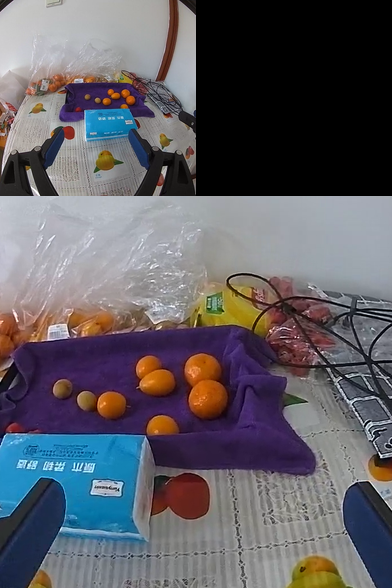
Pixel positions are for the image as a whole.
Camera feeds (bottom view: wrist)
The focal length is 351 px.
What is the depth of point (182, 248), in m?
0.48
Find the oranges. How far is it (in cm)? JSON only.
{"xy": [208, 398], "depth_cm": 37.8}
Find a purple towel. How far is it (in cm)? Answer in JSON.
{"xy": [96, 369], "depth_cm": 48.8}
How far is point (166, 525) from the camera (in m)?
0.30
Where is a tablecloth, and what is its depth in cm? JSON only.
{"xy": [255, 566], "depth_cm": 26.3}
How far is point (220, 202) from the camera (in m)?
0.51
